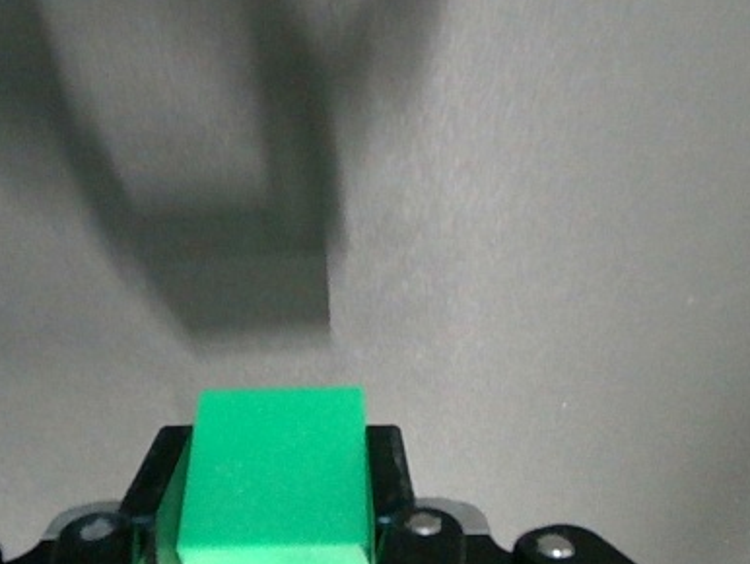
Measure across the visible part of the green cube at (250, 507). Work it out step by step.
True span ≈ 3.3 cm
Endpoints: (184, 509), (371, 505)
Apparent span = sqrt((371 - 184)^2 + (509 - 505)^2) = 187 px
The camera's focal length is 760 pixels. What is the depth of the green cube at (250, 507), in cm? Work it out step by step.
Depth = focal length * true span / apparent span = 760 * 3.3 / 187 = 13.4 cm
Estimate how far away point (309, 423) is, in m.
0.150
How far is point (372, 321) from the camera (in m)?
0.188
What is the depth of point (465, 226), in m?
0.170
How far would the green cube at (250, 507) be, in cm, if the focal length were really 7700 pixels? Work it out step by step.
Depth = focal length * true span / apparent span = 7700 * 3.3 / 187 = 135.9 cm
